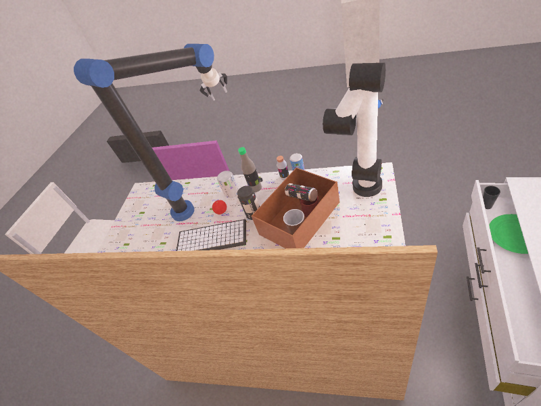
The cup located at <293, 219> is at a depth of 1.4 m.
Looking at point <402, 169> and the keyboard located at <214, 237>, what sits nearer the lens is the keyboard located at <214, 237>.
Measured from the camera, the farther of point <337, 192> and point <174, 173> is point <174, 173>.
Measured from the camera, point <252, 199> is 1.4 m away.
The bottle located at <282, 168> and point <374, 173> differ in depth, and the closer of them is point <374, 173>.
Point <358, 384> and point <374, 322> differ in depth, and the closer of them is point <374, 322>.
